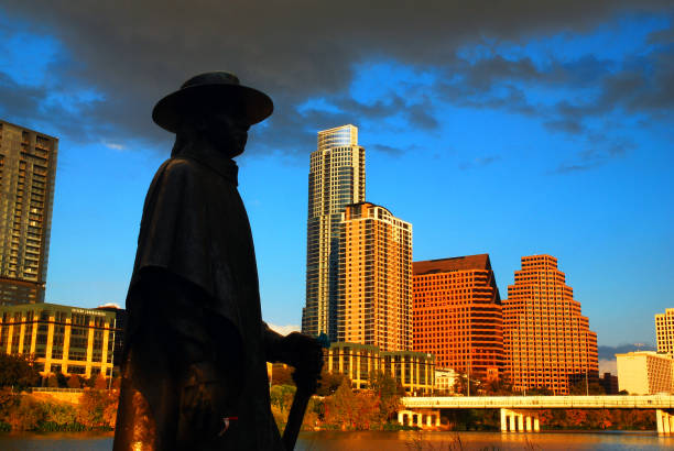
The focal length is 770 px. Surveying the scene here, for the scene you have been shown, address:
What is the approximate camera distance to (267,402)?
4879 millimetres

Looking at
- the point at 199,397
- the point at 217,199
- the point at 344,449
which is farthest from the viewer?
the point at 344,449

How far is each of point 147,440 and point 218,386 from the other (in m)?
0.52

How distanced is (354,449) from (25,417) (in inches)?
1186

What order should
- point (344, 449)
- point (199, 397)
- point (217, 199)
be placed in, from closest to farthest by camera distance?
point (199, 397)
point (217, 199)
point (344, 449)

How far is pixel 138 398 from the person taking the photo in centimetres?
433

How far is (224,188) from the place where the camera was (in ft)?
16.1

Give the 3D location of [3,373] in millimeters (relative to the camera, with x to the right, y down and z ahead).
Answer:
(-31728, 14107, 72875)

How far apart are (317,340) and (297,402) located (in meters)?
0.46

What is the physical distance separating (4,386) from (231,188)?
74568mm

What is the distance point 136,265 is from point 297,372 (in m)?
1.57

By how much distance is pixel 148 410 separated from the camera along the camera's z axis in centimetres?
429

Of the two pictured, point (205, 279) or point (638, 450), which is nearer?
point (205, 279)

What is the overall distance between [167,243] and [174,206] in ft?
0.91

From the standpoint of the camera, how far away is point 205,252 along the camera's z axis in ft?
14.6

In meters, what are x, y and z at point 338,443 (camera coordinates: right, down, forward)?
(0.14, 18.71, 65.50)

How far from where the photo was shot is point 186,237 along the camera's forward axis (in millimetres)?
4434

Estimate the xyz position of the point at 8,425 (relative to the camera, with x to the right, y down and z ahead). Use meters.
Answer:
(-28.30, 17.21, 65.88)

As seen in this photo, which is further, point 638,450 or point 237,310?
point 638,450

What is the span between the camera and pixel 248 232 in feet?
16.5

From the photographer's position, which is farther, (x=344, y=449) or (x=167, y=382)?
(x=344, y=449)

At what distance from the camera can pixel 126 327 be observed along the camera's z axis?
184 inches

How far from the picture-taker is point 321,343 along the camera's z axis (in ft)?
18.3
